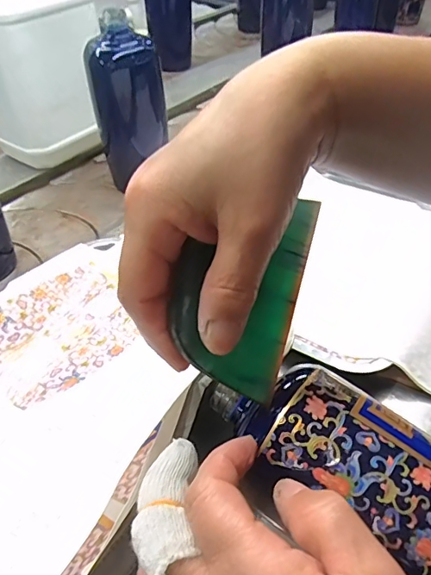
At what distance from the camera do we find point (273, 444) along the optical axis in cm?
21.6

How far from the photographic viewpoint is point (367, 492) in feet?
0.65

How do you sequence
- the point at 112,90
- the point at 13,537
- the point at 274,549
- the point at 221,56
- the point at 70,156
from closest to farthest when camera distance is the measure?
the point at 274,549 < the point at 13,537 < the point at 112,90 < the point at 70,156 < the point at 221,56

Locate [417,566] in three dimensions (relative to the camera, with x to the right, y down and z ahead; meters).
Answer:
(0.086, 0.119, 0.188)

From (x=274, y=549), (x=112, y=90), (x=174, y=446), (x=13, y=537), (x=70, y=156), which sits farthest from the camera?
(x=70, y=156)

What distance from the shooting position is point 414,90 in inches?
8.23

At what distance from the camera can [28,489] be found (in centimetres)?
30.5

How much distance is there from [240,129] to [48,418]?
258 mm

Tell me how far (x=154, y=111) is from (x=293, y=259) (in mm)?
460

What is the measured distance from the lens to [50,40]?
63.0 centimetres

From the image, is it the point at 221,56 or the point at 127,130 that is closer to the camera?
the point at 127,130

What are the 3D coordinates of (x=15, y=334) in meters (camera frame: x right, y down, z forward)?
(-0.173, 0.043, 0.427)

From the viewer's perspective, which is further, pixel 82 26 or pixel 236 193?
pixel 82 26

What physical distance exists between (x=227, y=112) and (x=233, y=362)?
0.332ft

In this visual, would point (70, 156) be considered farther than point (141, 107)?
Yes

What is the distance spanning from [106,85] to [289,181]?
0.47 m

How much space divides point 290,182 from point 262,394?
0.306 ft

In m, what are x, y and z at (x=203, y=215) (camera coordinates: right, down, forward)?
(-0.004, -0.027, 0.196)

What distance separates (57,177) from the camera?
68.9cm

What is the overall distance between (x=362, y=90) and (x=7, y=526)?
0.984 ft

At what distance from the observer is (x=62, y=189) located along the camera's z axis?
0.66 meters

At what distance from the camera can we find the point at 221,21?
1.25 metres

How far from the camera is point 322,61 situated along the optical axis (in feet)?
0.63
